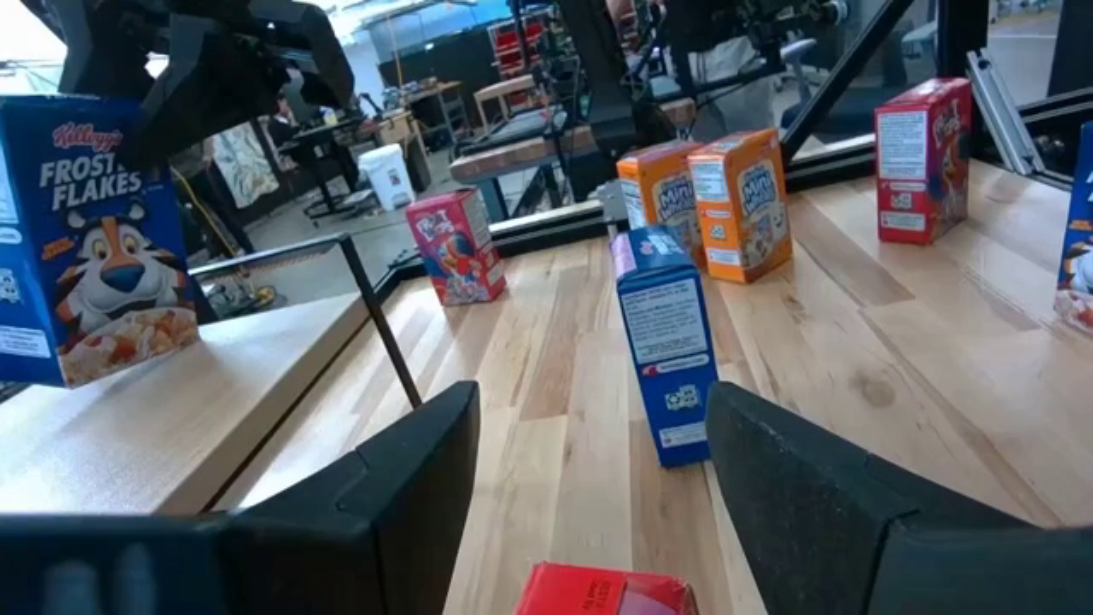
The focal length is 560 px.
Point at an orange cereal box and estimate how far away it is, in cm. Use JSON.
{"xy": [738, 176], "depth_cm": 47.0}
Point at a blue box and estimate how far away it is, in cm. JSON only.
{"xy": [658, 281], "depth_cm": 27.4}
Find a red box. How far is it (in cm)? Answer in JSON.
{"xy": [924, 120], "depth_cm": 43.4}
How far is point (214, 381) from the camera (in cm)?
24.2
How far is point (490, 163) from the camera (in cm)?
176.1
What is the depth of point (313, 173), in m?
4.43
